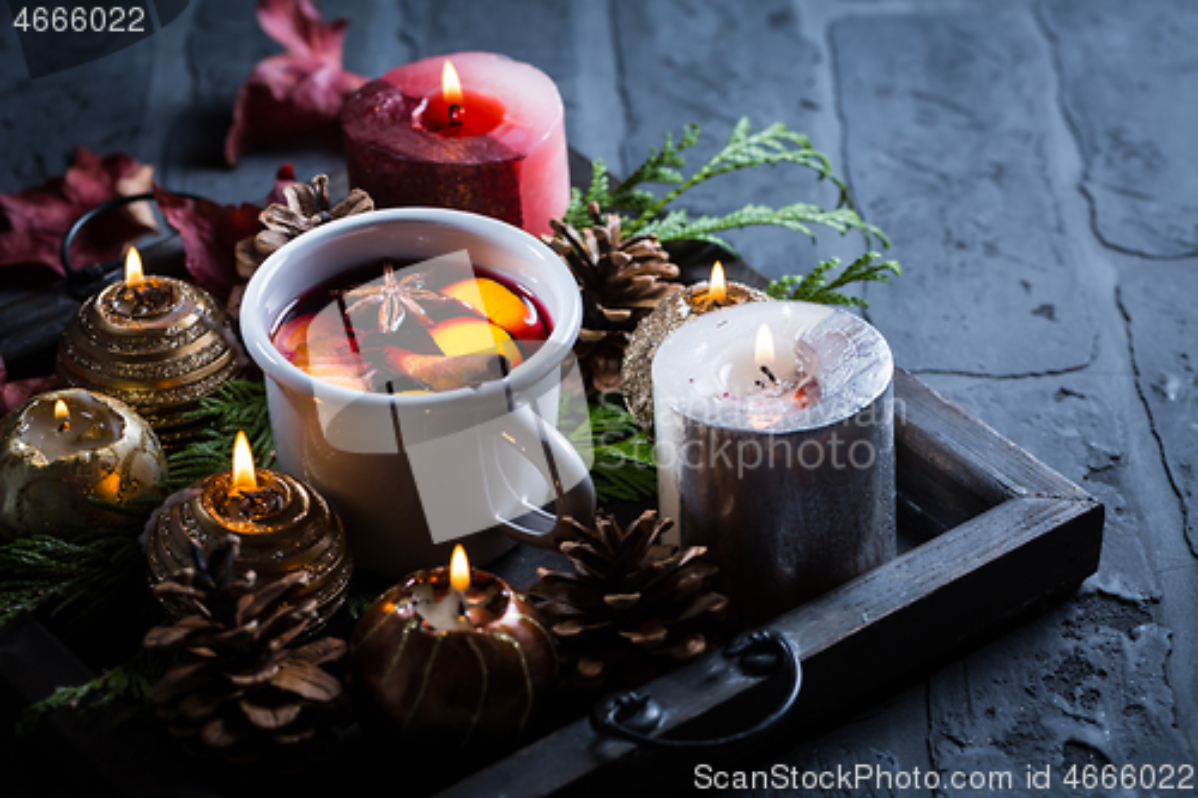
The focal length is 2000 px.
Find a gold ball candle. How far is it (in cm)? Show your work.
Pixel: (451, 662)
Opposite edges: (351, 662), (557, 662)
Apparent span = 557 − 351 = 206 px
Physical span ≈ 5.3 cm
Depth = focal length × physical span / apparent span = 2000 × 5.3 / 206 = 51.5 cm
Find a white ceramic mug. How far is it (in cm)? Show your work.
Pixel: (430, 434)
Opposite edges: (329, 224), (506, 549)
Apparent span = √((506 − 329)² + (549 − 224)²) = 370 px
Physical span ≈ 10.4 cm
Depth = focal length × physical span / apparent span = 2000 × 10.4 / 370 = 56.2 cm
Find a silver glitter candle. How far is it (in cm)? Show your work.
Pixel: (777, 449)
Opposite edges: (760, 303), (794, 605)
Apparent span = √((794 − 760)² + (605 − 303)²) = 304 px
Physical span ≈ 8.3 cm
Depth = focal length × physical span / apparent span = 2000 × 8.3 / 304 = 54.6 cm
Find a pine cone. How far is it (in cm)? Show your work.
Pixel: (245, 667)
Opposite edges: (192, 545), (295, 768)
Apparent span = √((295 − 192)² + (768 − 545)²) = 246 px
Physical span ≈ 6.3 cm
Depth = focal length × physical span / apparent span = 2000 × 6.3 / 246 = 51.2 cm
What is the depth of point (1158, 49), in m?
0.874
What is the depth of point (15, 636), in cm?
54.4
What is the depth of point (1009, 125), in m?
0.826
